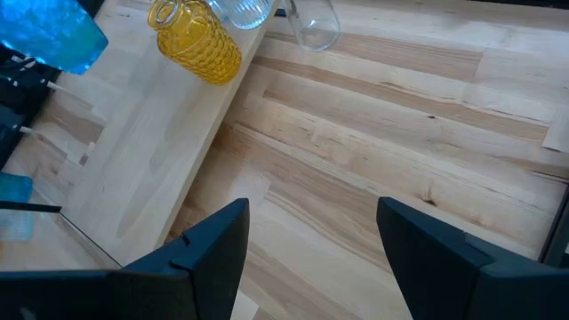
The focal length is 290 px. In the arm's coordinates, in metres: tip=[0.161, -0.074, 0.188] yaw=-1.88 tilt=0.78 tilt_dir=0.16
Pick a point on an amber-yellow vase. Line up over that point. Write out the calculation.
Amber-yellow vase: at (196, 44)
Spot straight below the gripper: (384, 238)
Error right in the image ~ -0.157 m
Error up in the image ~ 0.193 m
Image right, in the arm's axes = (cos(yaw), sin(yaw)) = (cos(-1.88), sin(-1.88)) = (-0.304, -0.953)
Image up, in the arm's axes = (-sin(yaw), cos(yaw)) = (0.953, -0.304)
Move = error right * image right + error up * image up = -0.157 * (-0.304, -0.953) + 0.193 * (0.953, -0.304) = (0.232, 0.091) m
New position = tip + move = (0.161, -0.074) + (0.232, 0.091) = (0.393, 0.017) m
Length of the move = sqrt(0.232**2 + 0.091**2) = 0.249 m
Lined up to begin with (within 0.02 m)? 0.249 >= 0.02, so no
